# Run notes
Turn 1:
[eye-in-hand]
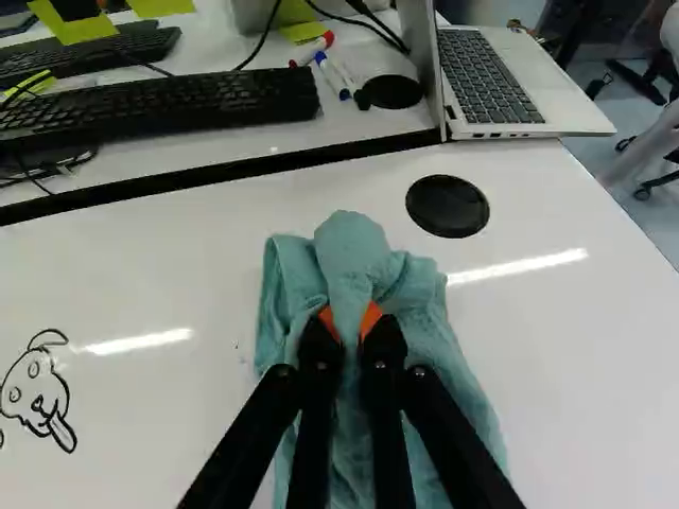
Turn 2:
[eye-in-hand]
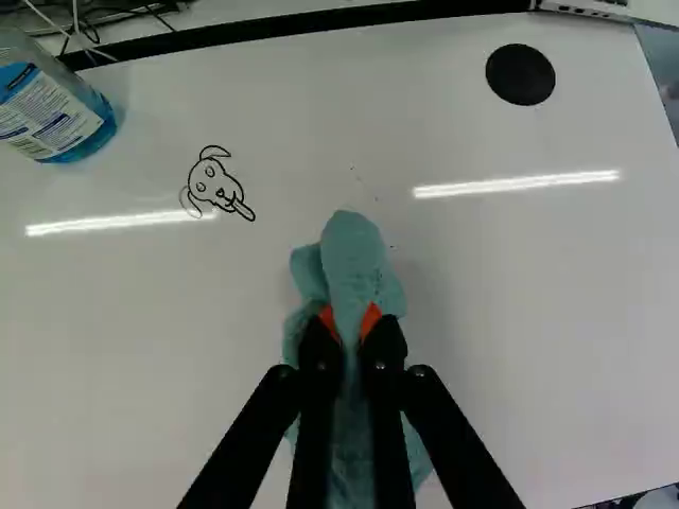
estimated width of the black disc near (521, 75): 92 millimetres
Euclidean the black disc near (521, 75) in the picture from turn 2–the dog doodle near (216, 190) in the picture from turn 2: 411 millimetres
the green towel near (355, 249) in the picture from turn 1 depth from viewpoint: 169 millimetres
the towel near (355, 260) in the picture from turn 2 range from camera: 166 millimetres
